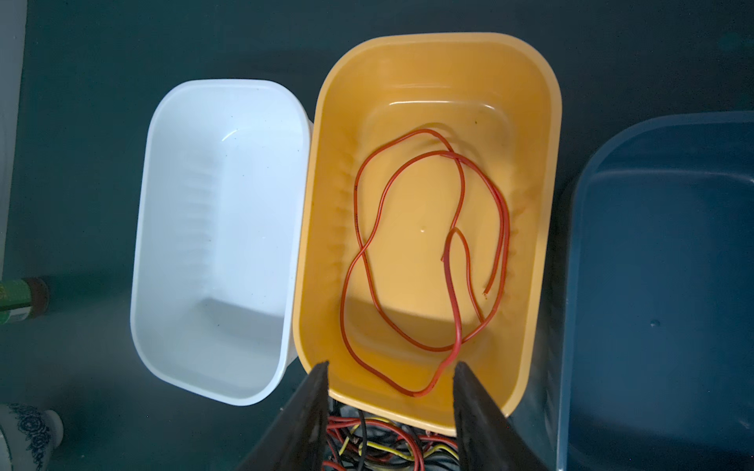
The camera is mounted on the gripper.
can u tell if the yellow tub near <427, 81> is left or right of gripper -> My answer: right.
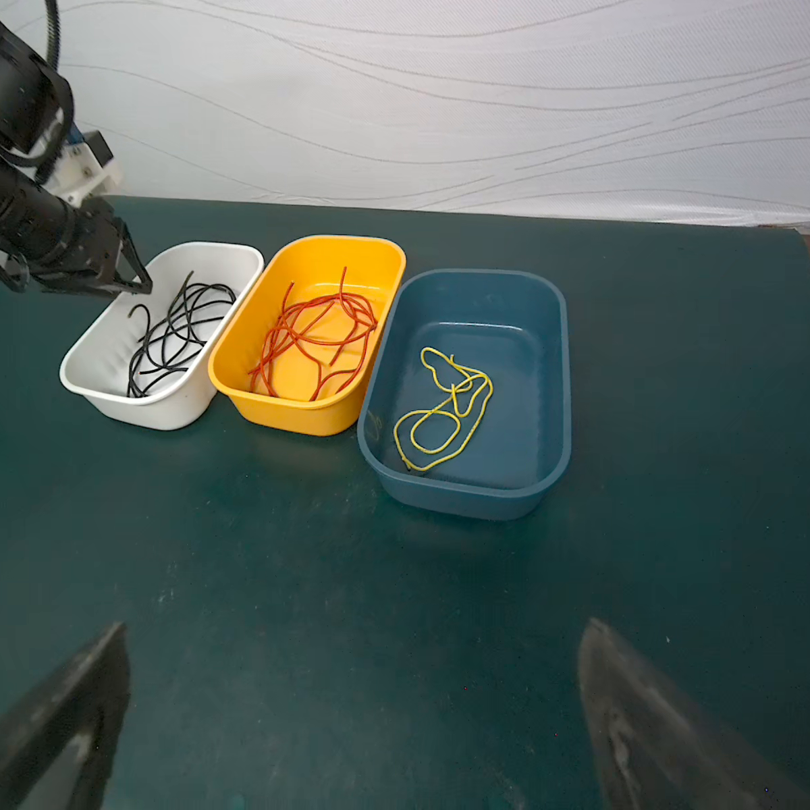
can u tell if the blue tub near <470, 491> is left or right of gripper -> My answer: right.
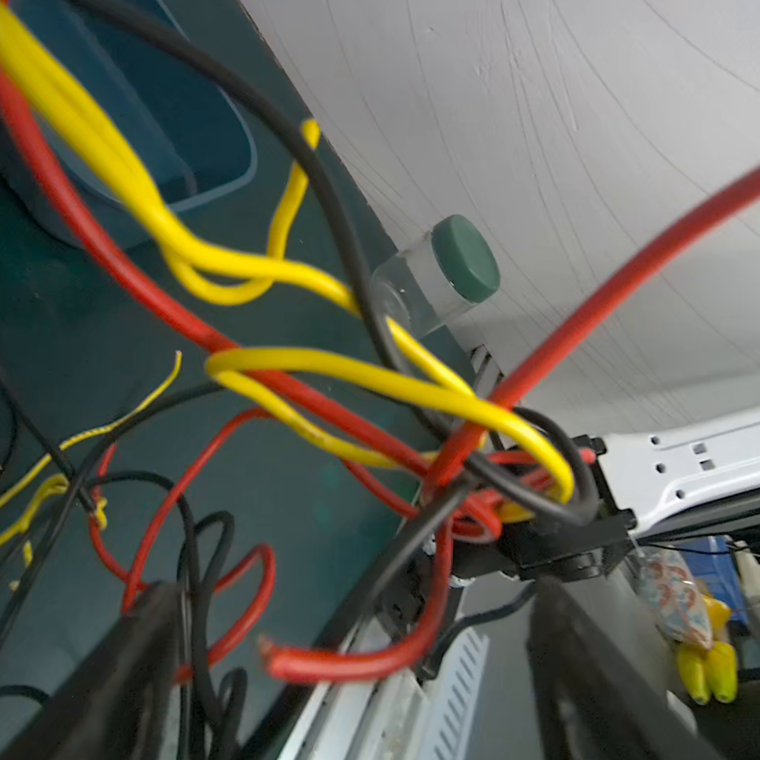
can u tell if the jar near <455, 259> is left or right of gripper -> My answer: right.
